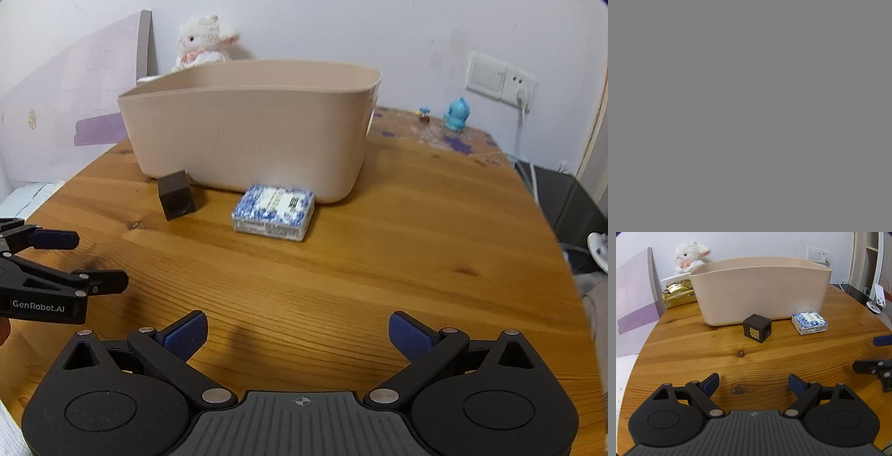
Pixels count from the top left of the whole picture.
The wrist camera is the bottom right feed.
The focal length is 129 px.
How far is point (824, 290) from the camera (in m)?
0.224
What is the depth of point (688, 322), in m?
0.296
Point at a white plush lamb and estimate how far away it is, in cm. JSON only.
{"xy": [690, 255], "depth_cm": 36.6}
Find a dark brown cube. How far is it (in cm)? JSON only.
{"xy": [757, 330], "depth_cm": 21.0}
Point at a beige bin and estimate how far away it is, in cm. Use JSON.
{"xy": [760, 290], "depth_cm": 20.6}
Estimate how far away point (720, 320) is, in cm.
24.7
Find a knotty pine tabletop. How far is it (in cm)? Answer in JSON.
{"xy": [736, 363], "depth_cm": 19.7}
